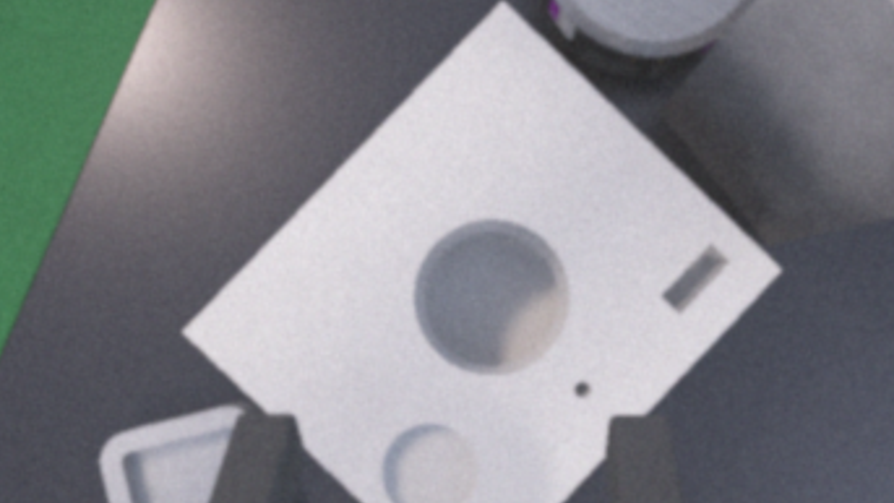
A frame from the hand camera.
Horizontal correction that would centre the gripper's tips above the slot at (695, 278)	8 cm
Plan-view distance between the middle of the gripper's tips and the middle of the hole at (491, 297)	3 cm
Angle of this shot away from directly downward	5 degrees
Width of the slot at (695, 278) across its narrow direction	1 cm
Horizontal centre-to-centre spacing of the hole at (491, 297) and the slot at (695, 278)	7 cm
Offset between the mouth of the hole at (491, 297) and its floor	5 cm
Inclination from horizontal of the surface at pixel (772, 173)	90 degrees
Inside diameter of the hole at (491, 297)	5 cm
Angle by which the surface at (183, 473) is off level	0 degrees
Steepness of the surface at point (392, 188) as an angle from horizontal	0 degrees
